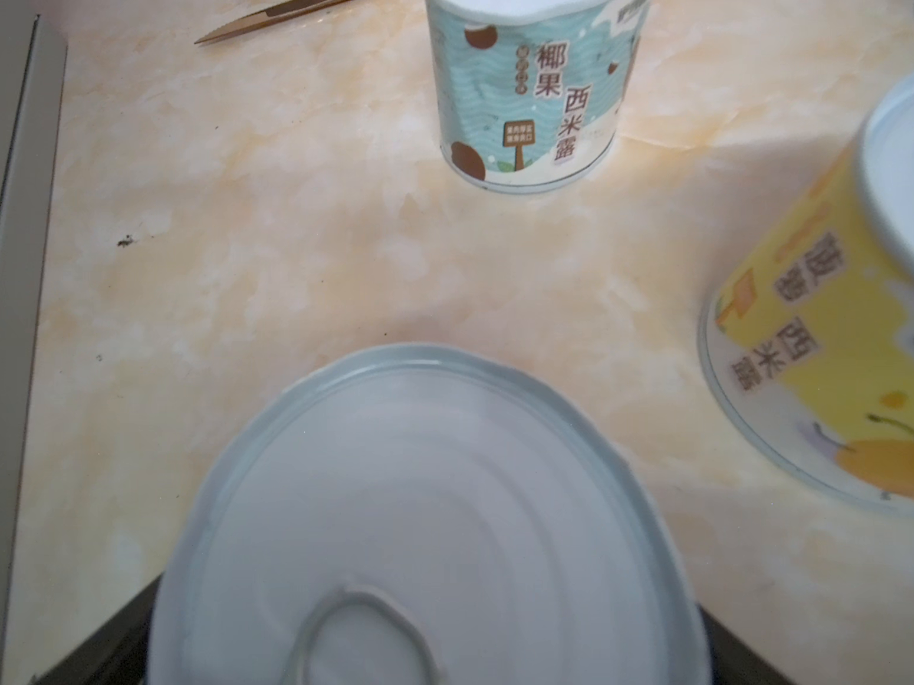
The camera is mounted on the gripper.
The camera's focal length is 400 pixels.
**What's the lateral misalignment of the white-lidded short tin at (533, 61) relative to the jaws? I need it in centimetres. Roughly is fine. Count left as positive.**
-4

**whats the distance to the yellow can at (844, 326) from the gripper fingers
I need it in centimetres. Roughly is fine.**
10

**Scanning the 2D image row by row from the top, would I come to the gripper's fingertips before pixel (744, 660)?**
yes

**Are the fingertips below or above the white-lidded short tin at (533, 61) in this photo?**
below

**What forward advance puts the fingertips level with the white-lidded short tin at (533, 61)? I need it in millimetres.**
80

